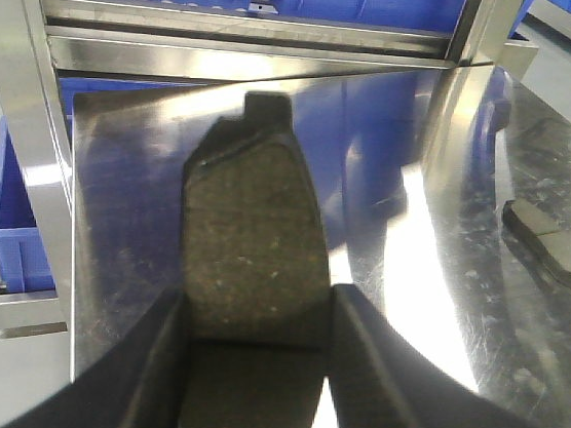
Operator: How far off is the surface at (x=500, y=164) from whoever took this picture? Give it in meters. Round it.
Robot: 0.58
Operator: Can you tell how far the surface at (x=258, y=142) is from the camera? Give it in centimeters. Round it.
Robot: 11
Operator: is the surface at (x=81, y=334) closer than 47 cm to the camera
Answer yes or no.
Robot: yes
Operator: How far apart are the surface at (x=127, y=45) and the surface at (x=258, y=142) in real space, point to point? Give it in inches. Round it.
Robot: 21
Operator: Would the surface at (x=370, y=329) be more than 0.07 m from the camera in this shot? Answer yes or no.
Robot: yes
